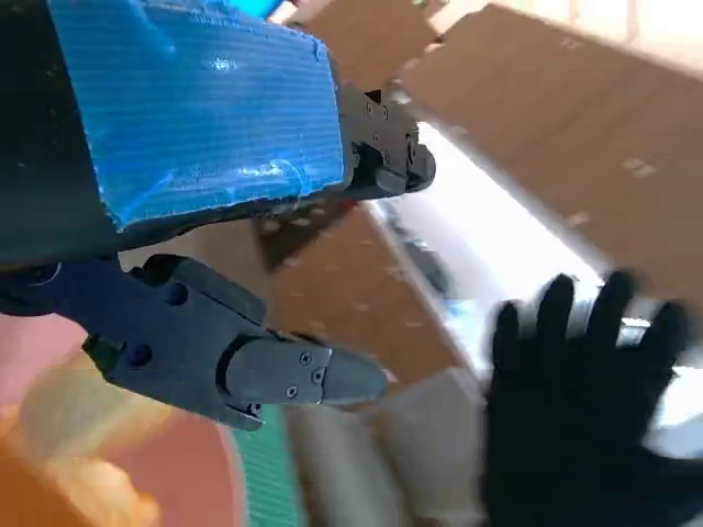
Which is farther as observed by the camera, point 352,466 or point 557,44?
point 557,44

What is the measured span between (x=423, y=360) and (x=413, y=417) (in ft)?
1.012

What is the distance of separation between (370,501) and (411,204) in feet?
5.874

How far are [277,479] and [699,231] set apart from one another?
2.004 metres

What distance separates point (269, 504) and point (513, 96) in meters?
2.879

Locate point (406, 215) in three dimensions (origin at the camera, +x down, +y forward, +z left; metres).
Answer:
(-0.308, 2.625, -0.345)

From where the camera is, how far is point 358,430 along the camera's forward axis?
1518 millimetres

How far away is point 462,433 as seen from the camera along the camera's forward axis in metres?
1.442

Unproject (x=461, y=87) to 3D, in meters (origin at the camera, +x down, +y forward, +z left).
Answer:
(-1.274, 3.048, -0.794)

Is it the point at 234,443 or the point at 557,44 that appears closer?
the point at 234,443

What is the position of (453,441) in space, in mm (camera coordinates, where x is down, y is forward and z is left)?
(590, 1441, -346)

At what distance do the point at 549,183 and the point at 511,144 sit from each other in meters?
0.413

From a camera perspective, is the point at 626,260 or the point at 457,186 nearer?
the point at 626,260

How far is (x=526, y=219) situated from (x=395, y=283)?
2.507 ft

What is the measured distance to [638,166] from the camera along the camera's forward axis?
6.649 ft

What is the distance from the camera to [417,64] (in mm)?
3510

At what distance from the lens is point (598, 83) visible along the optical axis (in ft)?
7.981

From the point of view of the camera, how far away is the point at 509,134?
2.579 metres

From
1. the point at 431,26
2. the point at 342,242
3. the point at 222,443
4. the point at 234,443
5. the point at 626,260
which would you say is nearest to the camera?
the point at 222,443

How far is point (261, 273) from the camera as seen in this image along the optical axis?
2.665 meters

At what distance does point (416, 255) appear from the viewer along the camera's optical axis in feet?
7.955

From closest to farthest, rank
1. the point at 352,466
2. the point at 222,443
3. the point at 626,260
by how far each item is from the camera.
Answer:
the point at 222,443, the point at 352,466, the point at 626,260

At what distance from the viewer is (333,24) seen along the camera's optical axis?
10.871ft
